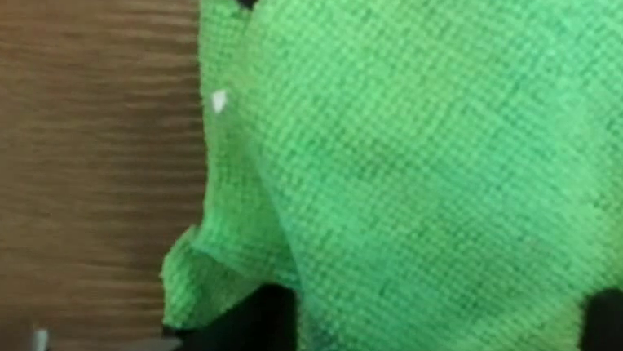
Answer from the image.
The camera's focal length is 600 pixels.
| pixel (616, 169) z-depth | 0.131 meters. |
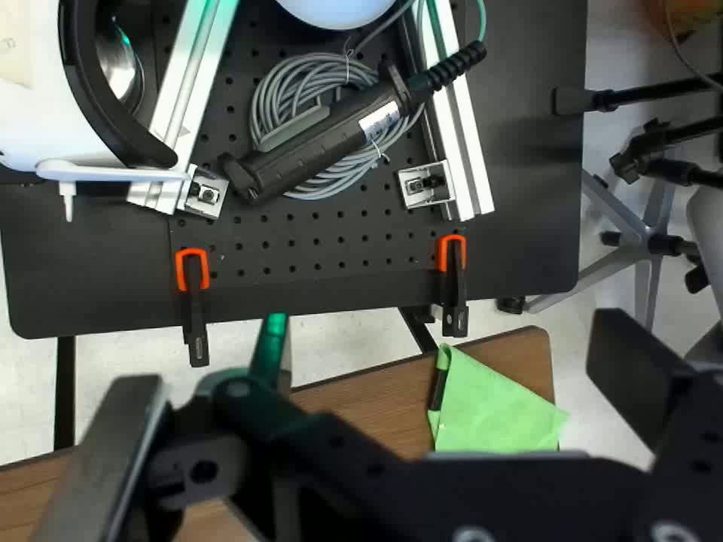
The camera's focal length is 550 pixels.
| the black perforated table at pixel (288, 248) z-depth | 0.546 meters. |
